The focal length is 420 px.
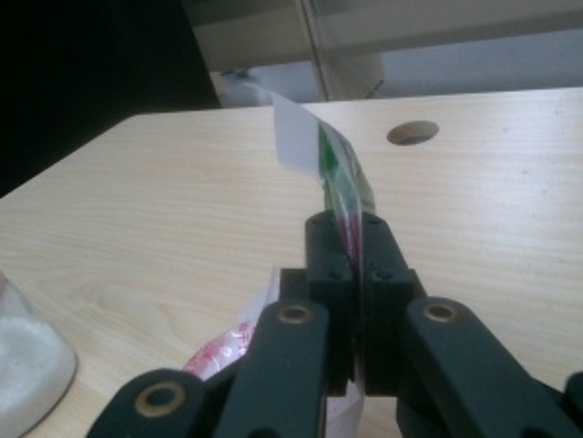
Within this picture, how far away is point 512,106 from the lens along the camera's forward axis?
1.267 feet

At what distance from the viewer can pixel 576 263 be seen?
0.762 ft

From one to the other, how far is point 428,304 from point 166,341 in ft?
0.813

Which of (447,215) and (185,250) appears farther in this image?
(185,250)

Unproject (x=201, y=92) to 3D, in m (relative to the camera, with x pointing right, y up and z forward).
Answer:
(-0.301, 0.423, 1.417)

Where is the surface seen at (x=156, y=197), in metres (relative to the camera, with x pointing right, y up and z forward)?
(-0.146, 0.023, 0.462)

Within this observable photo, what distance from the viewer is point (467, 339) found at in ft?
0.202

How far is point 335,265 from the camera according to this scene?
8.3 centimetres

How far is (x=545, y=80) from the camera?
158.4cm

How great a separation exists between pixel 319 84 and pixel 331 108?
1.290 meters

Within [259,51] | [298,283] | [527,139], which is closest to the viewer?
[298,283]

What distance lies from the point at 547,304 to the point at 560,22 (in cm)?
135.2

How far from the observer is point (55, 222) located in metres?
0.491

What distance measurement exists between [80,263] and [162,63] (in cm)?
105.1

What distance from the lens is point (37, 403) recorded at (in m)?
0.256

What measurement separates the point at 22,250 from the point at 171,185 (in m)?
0.173

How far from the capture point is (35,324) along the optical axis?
10.43 inches

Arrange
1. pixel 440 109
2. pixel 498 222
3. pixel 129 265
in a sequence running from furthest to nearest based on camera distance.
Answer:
pixel 440 109
pixel 129 265
pixel 498 222

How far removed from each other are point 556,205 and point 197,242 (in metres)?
0.275

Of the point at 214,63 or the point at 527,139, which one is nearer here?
the point at 527,139

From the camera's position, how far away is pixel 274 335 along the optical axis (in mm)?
65

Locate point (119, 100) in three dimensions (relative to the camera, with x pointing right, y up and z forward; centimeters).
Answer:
(-48.8, 33.7, 120.8)
